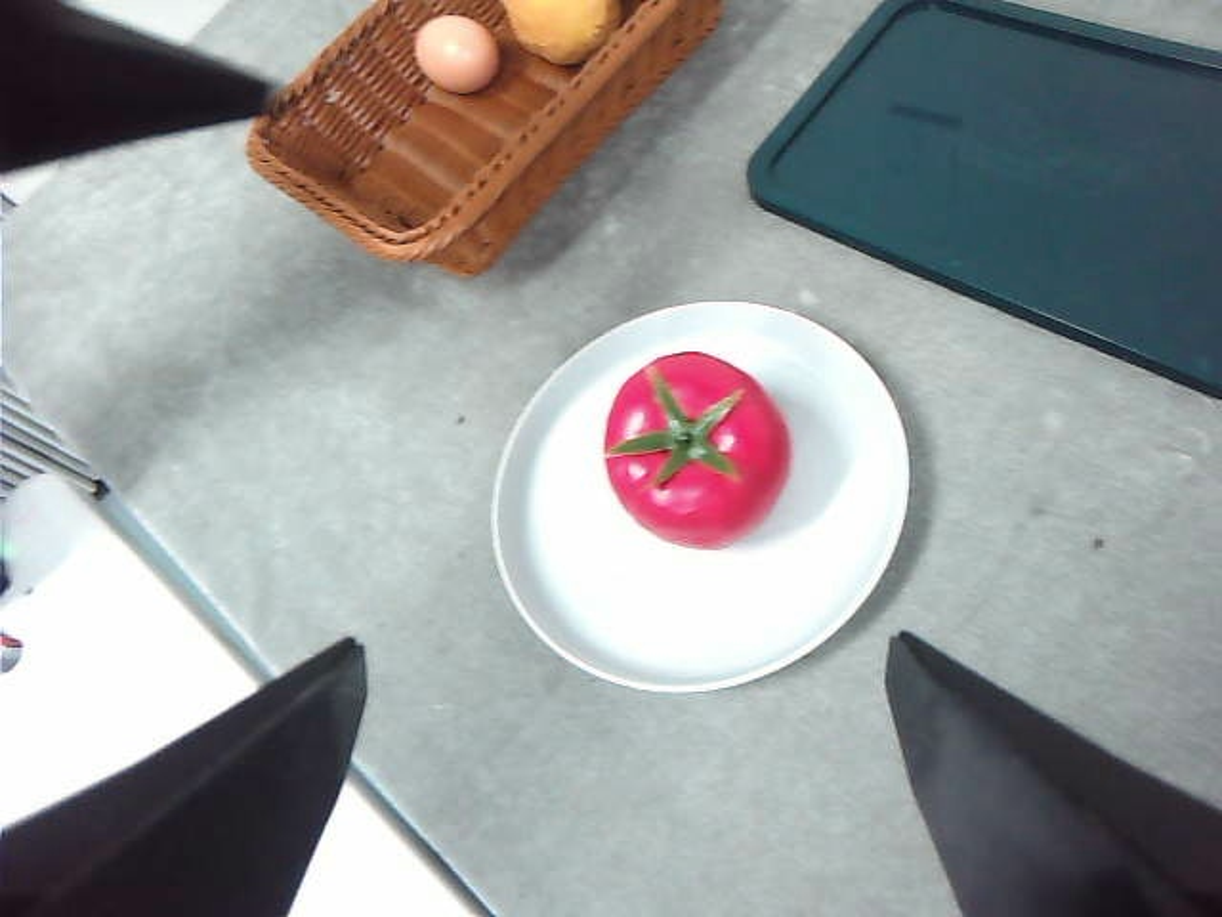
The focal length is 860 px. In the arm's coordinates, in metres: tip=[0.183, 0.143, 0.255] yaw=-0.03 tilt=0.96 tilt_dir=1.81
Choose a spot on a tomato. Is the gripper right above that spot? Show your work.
Tomato: pixel (697, 449)
Spot straight below the gripper: (844, 856)
Offset right in the image ≈ -0.031 m
Offset up in the image ≈ 0.136 m
Image right, in the arm's axes = (cos(yaw), sin(yaw)) = (cos(-0.03), sin(-0.03)) = (1.000, -0.030)
Image up, in the arm's axes = (-sin(yaw), cos(yaw)) = (0.030, 1.000)
Move = offset right · image right + offset up · image up = -0.031 · (1.000, -0.030) + 0.136 · (0.030, 1.000) = (-0.027, 0.137) m
Target = tip + move = (0.183, 0.143) + (-0.027, 0.137) = (0.156, 0.280) m
Length of the move = √((-0.027)² + 0.137²) = 0.140 m
Lined up (within 0.02 m)? 0.140 ≥ 0.02, so no
